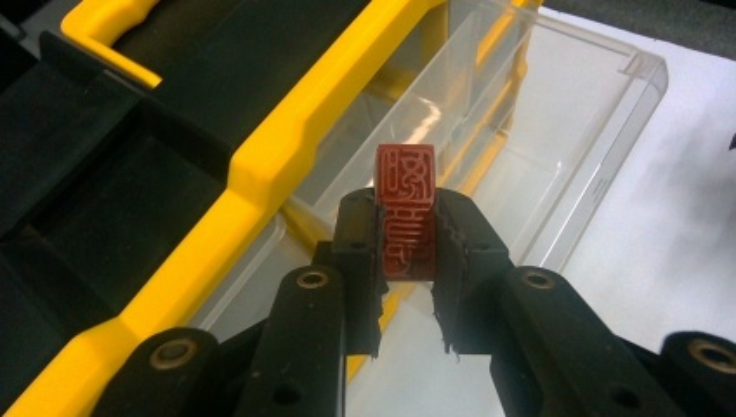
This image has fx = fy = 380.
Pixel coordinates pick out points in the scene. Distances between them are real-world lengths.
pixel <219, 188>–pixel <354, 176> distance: 4.9 cm
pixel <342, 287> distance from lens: 7.3 cm
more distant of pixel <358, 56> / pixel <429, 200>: pixel <358, 56>
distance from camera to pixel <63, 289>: 11.5 cm
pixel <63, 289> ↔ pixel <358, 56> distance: 12.1 cm
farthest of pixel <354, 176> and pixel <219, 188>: pixel <354, 176>
